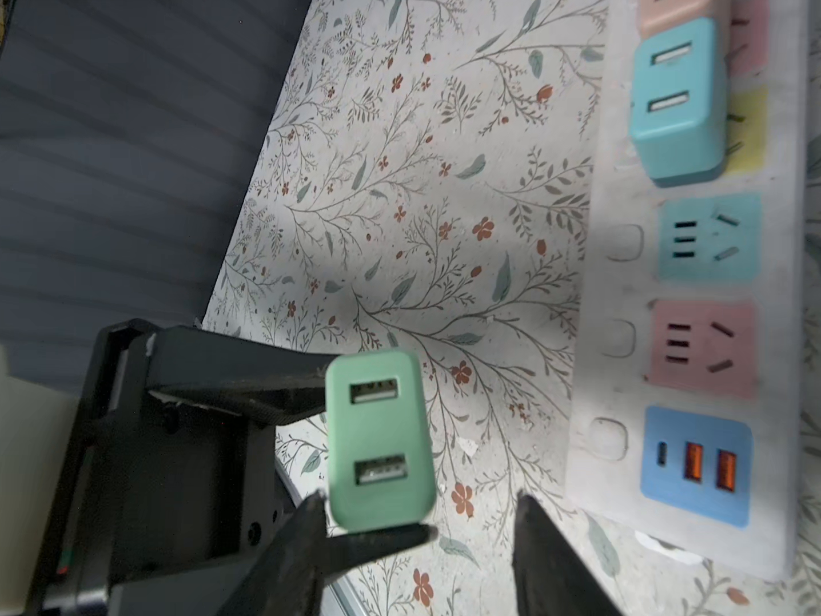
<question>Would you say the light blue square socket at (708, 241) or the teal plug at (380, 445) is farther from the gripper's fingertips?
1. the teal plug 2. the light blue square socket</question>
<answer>2.</answer>
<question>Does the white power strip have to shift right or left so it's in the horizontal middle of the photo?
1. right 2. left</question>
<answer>2.</answer>
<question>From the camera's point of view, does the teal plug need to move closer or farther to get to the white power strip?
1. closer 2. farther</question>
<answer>2.</answer>
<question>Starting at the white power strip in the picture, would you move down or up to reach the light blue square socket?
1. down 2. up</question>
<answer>2.</answer>
